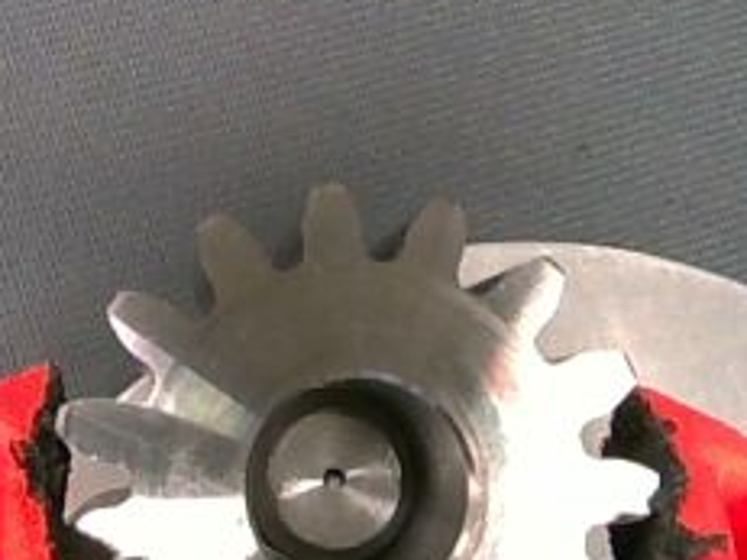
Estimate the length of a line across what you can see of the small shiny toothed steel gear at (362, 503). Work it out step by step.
Physical size ≈ 3.6 cm
Endpoints: (102, 543), (629, 463)
Apparent size = √((629 - 102)² + (543 - 463)²) = 533 px
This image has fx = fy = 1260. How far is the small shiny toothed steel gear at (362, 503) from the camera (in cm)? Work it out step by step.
Depth = focal length · physical size / apparent size = 1260 · 3.6 / 533 = 8.5 cm
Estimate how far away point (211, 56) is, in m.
0.137
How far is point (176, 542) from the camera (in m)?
0.083
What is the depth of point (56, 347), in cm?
12.8
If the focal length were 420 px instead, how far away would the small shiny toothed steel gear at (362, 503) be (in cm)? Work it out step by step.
Depth = focal length · physical size / apparent size = 420 · 3.6 / 533 = 2.8 cm
